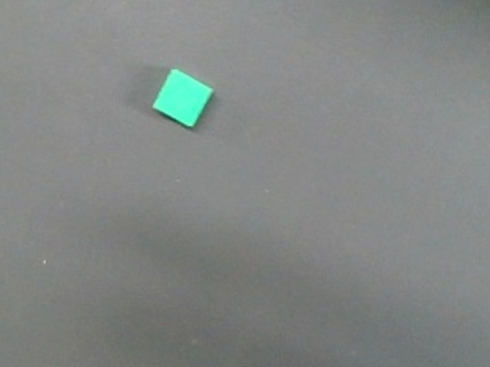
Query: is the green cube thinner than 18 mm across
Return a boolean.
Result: false
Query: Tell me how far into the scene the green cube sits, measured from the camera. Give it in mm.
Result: 513 mm
